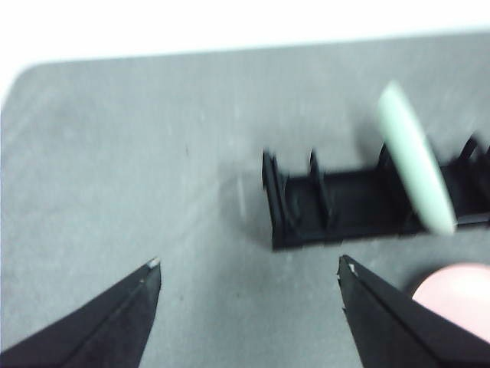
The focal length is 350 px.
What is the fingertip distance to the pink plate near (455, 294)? 0.422 metres
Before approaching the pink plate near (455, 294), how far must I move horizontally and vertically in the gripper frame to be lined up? 0.257 metres right, then 0.213 metres down
